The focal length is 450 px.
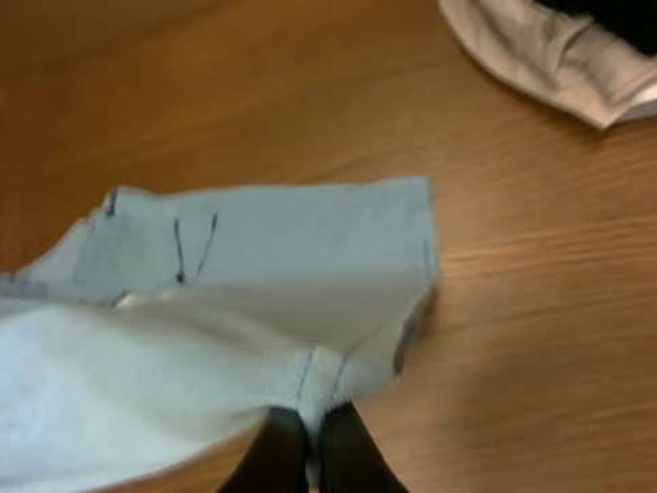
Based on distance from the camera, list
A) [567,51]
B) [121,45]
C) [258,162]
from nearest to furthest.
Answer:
[567,51] → [258,162] → [121,45]

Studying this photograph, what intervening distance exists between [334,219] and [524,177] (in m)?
0.194

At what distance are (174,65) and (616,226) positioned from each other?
0.536m

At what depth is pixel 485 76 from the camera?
469mm

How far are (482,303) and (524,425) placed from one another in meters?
0.115

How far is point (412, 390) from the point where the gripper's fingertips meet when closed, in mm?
368

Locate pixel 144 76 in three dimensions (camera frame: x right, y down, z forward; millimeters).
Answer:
(-244, -225, 575)

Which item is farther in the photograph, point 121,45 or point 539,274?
point 121,45

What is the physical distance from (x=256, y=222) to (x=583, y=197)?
0.330 m

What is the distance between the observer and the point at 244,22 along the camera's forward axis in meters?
0.550

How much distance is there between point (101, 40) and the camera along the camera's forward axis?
1.944ft

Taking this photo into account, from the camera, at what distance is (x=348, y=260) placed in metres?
0.462

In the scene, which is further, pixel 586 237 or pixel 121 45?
pixel 121 45

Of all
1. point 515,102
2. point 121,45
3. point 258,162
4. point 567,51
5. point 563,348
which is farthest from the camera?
point 121,45

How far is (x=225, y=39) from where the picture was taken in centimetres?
55.4

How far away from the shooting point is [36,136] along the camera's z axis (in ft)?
1.980

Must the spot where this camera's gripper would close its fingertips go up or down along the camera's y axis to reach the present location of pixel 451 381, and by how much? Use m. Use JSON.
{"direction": "down", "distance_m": 0.095}

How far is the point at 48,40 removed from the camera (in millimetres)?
572

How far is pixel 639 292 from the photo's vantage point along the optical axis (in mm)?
405

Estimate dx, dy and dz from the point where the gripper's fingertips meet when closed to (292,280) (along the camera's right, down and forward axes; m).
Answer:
(-0.035, 0.001, 0.370)

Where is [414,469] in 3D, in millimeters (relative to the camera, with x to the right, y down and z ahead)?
(81, 212, 425)

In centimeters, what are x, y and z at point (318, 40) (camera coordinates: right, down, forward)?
(-1.3, -24.3, 52.2)

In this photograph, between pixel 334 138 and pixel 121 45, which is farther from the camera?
pixel 121 45

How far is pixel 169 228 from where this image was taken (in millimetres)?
515

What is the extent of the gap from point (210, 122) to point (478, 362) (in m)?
0.405

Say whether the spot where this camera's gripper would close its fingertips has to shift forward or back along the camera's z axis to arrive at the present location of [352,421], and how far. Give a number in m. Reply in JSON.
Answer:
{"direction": "back", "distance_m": 0.021}

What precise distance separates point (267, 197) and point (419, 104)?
0.194 meters
